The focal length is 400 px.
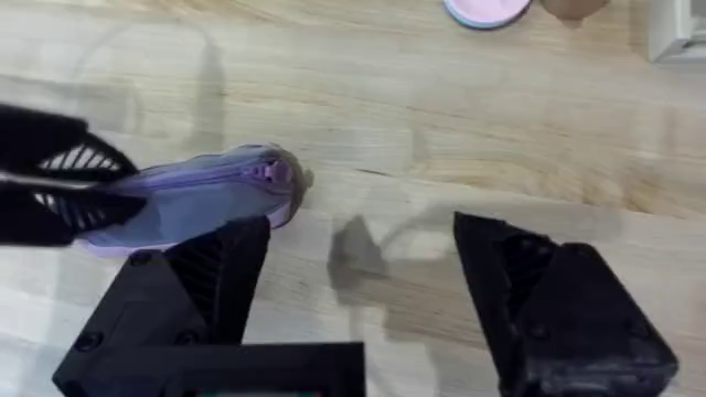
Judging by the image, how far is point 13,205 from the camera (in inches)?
9.88

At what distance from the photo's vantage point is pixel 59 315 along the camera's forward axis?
41.5cm

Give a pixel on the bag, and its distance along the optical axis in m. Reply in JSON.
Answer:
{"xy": [204, 199], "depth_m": 0.322}

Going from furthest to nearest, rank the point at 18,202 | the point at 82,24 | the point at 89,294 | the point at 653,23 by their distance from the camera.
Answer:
1. the point at 82,24
2. the point at 89,294
3. the point at 653,23
4. the point at 18,202

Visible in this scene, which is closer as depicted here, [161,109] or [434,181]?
[434,181]

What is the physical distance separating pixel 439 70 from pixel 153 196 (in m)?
0.272

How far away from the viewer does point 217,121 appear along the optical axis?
411 mm

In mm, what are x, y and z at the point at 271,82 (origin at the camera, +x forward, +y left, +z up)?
(406, 87, 111)

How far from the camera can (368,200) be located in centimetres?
37.5

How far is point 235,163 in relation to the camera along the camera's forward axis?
31.3cm

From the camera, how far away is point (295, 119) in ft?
1.302

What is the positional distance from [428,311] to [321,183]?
152 mm

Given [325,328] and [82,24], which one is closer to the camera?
[325,328]

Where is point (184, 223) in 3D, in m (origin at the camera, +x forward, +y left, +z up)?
(0.337, 0.145, -0.026)

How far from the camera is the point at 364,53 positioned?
39.3 cm

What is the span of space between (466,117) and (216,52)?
0.263 m

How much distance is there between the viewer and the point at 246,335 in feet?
1.244

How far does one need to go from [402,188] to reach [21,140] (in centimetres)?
28.2
